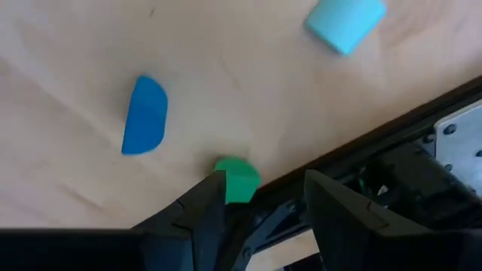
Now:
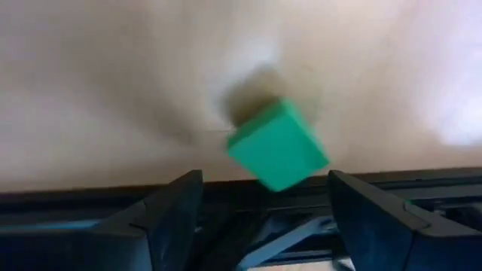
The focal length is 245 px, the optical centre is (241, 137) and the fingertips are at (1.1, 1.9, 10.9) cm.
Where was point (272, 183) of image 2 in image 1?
[244, 200]
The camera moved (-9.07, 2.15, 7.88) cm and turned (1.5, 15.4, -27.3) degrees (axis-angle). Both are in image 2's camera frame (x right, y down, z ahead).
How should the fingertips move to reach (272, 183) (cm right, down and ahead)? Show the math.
Same point in image 1: (244, 200)
Lens distortion: small
Without the rotation = (244, 200) rotated by (-1.5, -15.4, 27.3) degrees = (146, 188)
Parallax in x = 146 - 272 = -126 px
Pixels from centre = 146 - 241 = -95 px
Depth = (focal length * move right - pixels from centre * move ahead) / parallax = (245 * (-9.07) - (-95) * 7.88) / (-126) = (-2222.15 - (-748.6)) / (-126) = -1473.55 / (-126) = 11.7 cm
Right of the camera = (x - centre x) * depth / focal length = (272 - 241) * 11.7 / 245 = 1.5 cm
Down from the camera = (y - centre y) * depth / focal length = (183 - 137) * 11.7 / 245 = 2.2 cm
Offset = (right, down, depth) - fingertips = (1.5, 2.2, 11.7) - (1.1, 1.9, 10.9) = (0.4, 0.3, 0.8) cm
Is that point where the fingertips would close? maybe
